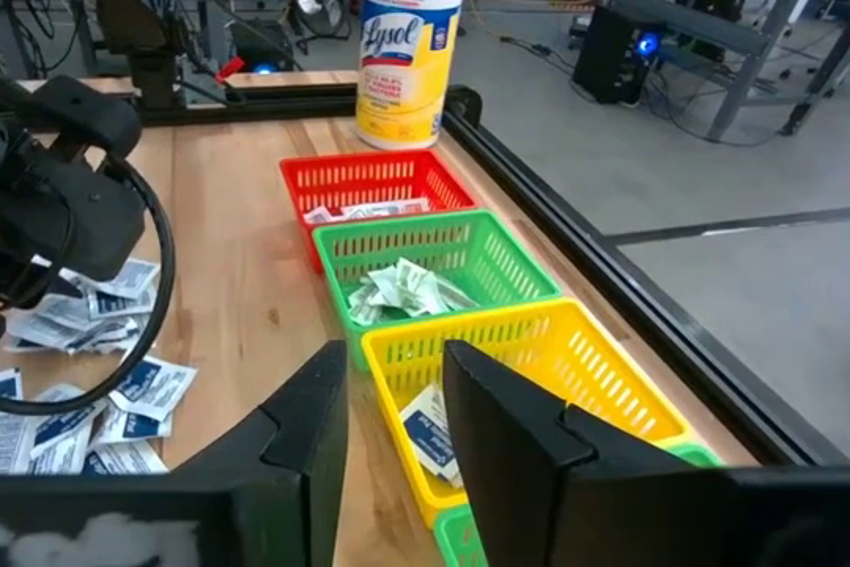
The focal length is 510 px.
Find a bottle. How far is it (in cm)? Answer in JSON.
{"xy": [411, 25], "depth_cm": 53.2}
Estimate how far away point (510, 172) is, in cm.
57.2
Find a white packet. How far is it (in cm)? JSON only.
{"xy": [148, 394], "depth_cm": 32.3}
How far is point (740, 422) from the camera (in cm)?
33.2
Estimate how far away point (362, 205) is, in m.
0.511
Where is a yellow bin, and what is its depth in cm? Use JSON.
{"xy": [543, 337], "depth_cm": 35.5}
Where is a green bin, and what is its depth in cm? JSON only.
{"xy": [460, 243], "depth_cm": 43.4}
